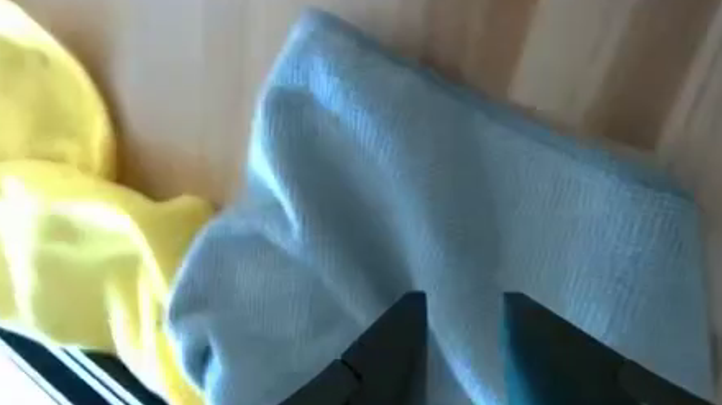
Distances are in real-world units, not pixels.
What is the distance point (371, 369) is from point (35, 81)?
11.47 inches

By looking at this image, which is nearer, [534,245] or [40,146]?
[534,245]

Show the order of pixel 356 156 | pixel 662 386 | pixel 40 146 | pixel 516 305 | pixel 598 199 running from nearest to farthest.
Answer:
pixel 662 386, pixel 516 305, pixel 598 199, pixel 356 156, pixel 40 146

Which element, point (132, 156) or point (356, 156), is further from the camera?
point (132, 156)

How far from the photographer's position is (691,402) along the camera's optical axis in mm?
58

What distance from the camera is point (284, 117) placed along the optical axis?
0.549 feet

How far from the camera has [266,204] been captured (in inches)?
7.19

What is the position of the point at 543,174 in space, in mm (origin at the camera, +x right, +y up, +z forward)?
(49, 8, 139)

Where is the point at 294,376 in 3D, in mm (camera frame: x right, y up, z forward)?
(-22, -59, 181)

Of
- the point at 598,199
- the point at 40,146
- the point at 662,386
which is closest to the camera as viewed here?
the point at 662,386

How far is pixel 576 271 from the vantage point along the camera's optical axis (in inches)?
5.29

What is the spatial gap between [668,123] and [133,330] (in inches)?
9.55

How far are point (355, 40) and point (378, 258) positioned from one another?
0.065 metres

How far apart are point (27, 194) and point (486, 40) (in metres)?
0.227

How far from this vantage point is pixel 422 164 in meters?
0.150

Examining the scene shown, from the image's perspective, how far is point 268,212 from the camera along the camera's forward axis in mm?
182

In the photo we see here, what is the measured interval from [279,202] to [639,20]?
116mm

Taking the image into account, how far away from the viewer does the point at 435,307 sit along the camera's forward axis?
152mm

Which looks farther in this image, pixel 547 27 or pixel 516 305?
pixel 547 27

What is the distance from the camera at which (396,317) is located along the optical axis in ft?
0.295

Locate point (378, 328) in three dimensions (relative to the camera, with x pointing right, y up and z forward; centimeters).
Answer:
(0.3, -2.0, 8.5)

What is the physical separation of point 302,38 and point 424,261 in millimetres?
75

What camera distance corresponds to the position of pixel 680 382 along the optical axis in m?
0.131
